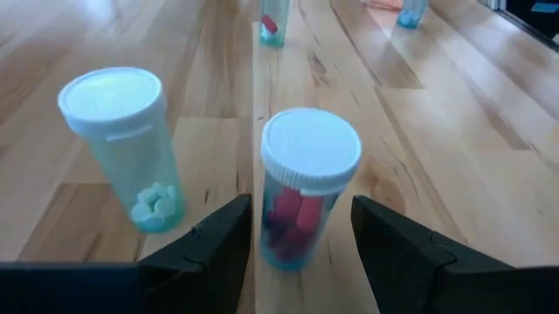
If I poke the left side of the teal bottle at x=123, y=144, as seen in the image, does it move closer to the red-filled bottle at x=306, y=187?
yes
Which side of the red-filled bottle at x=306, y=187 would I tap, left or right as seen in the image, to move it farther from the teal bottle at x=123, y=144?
left
